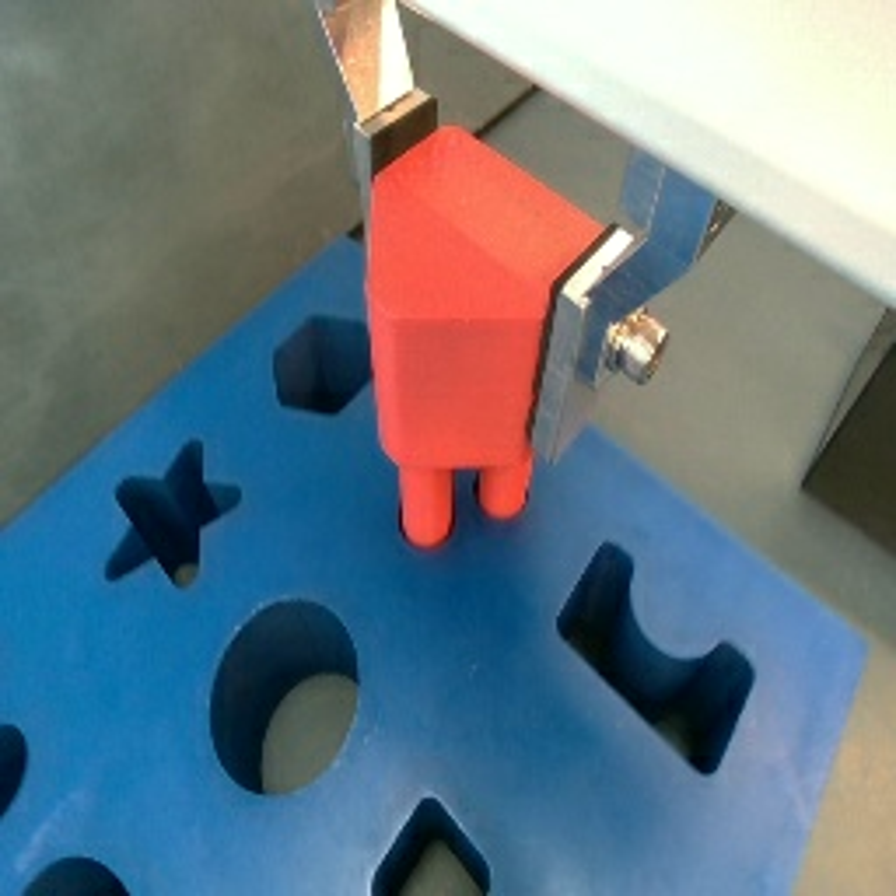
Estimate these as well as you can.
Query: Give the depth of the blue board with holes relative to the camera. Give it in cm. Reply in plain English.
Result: The distance from the camera to the blue board with holes is 15.7cm.
